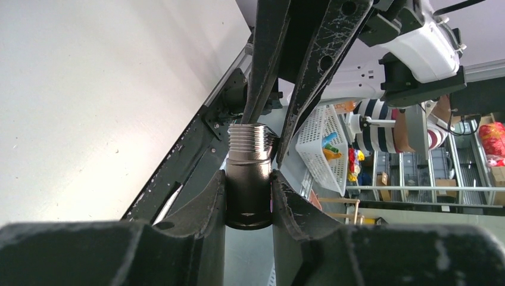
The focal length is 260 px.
The threaded silvery-grey fitting at (251, 139) width? Answer in a sentence. -> The width across the threaded silvery-grey fitting at (251, 139) works out to 2.1 cm.
What's the overall length of the threaded silvery-grey fitting at (251, 139)? Answer in a sentence. -> The physical length of the threaded silvery-grey fitting at (251, 139) comes to roughly 5.0 cm.
